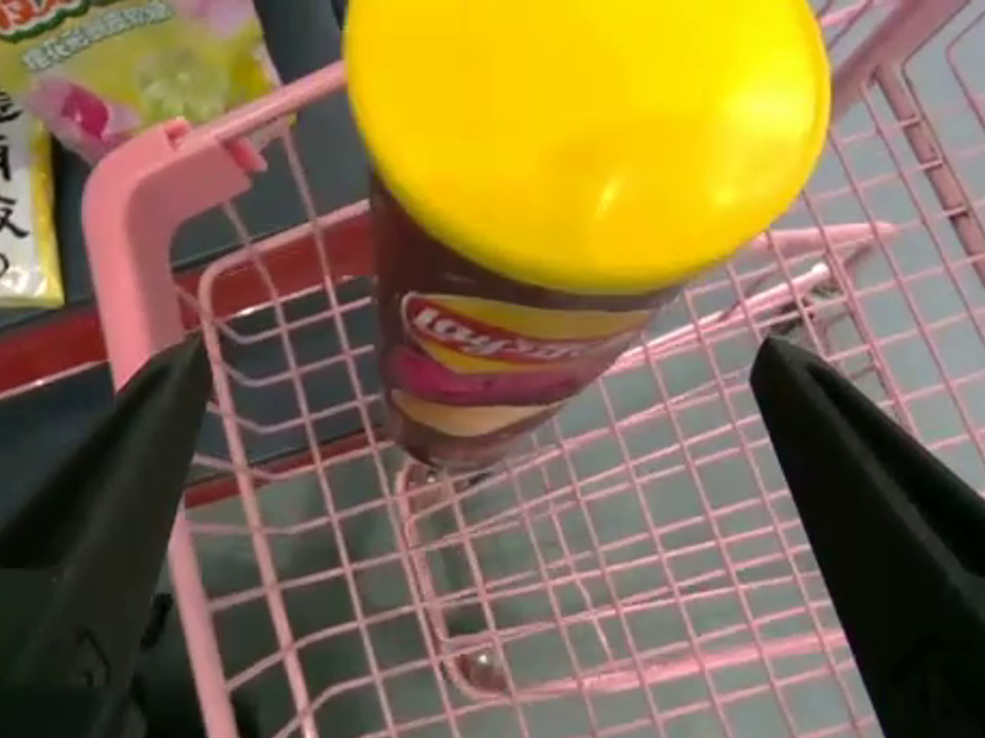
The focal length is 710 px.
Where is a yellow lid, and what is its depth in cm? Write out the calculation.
Position in the image: (594, 130)
Opposite edges: (368, 147), (820, 147)
Size in the image = 820 - 368 = 452 px
Physical size ≈ 6.2 cm
Distance from the camera = focal length · physical size / size in the image = 710 · 6.2 / 452 = 9.7 cm
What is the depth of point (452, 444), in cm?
23.6
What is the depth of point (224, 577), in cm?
90.4
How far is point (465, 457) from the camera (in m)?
0.260
